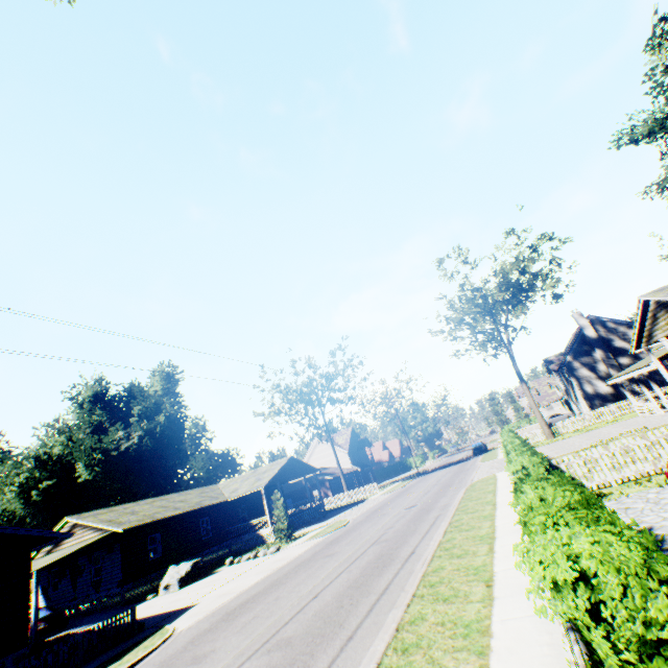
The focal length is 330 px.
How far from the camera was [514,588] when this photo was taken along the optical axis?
6.71 metres

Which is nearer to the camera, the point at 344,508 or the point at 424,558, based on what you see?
the point at 424,558

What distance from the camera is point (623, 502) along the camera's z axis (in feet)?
31.5

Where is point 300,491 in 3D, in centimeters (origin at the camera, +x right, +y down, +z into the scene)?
(-533, 2469, 5250)

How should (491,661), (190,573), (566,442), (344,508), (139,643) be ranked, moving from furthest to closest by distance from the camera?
(344,508) > (566,442) > (190,573) > (139,643) > (491,661)

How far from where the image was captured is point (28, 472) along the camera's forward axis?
42.2m

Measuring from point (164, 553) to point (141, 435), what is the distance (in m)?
22.3

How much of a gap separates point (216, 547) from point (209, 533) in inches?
111

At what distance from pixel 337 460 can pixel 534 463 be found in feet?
123

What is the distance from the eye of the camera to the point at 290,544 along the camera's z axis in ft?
75.5

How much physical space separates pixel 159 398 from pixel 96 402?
7782 mm

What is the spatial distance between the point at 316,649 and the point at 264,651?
1673 millimetres

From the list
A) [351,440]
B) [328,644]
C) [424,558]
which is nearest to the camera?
[328,644]

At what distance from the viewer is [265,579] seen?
15.3 meters

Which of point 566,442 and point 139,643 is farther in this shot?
point 566,442

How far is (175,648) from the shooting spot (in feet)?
33.9

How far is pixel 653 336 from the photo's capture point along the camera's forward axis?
64.1 feet

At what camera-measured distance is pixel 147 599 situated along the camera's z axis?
20.9 m

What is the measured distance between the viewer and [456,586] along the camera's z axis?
7684 millimetres

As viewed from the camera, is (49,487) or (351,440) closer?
(49,487)

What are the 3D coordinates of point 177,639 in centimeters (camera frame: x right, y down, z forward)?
(-518, 1014, 1109)

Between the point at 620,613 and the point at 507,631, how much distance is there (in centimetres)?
375

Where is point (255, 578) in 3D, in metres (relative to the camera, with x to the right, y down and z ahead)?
(-3.80, 11.82, 16.12)
